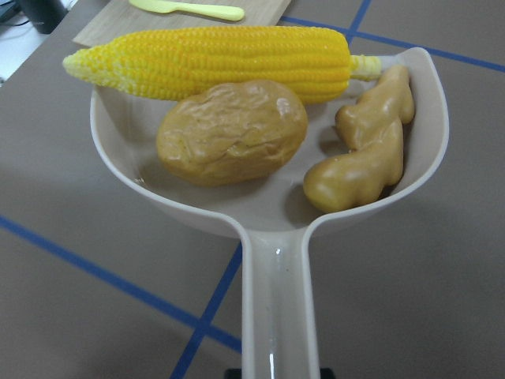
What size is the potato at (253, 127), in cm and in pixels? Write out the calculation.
Physical size ~ 8.3 cm
Opposite edges: (157, 149), (306, 116)
Size in the image = sqrt((306 - 157)**2 + (149 - 116)**2) = 153 px
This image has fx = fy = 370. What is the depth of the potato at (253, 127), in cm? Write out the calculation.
Distance from the camera = focal length * physical size / size in the image = 370 * 8.3 / 153 = 20.1 cm
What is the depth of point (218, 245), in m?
0.348
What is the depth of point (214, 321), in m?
0.316
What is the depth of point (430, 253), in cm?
32.4
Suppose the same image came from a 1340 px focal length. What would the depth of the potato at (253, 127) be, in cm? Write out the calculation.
Distance from the camera = focal length * physical size / size in the image = 1340 * 8.3 / 153 = 72.7 cm
